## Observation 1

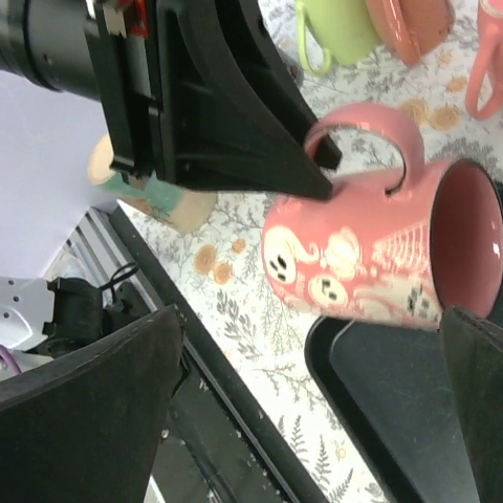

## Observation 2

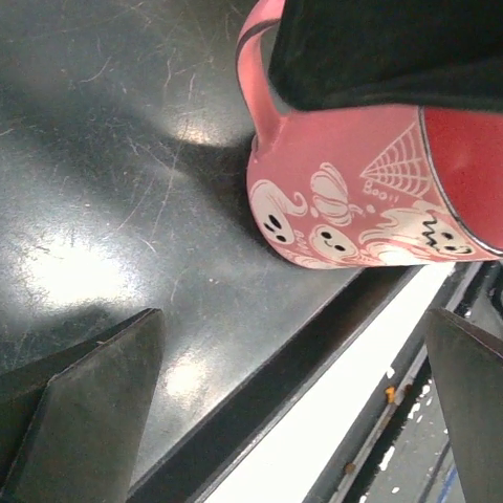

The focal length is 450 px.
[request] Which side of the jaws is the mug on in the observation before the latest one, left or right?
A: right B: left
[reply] A
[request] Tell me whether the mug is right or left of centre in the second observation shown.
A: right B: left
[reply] A
